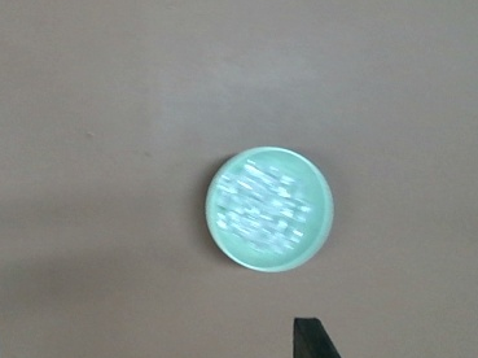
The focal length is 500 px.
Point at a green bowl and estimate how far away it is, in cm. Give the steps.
Pixel: (312, 188)
Edge pixels: (206, 201), (332, 217)
Apparent size = √((332 − 206)² + (217 − 201)²) = 127 px
Physical size ≈ 14.2 cm
Distance = focal length × physical size / apparent size = 500 × 14.2 / 127 = 55.9 cm
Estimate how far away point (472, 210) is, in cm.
60.8
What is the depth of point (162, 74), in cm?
58.3
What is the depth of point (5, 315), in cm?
57.9
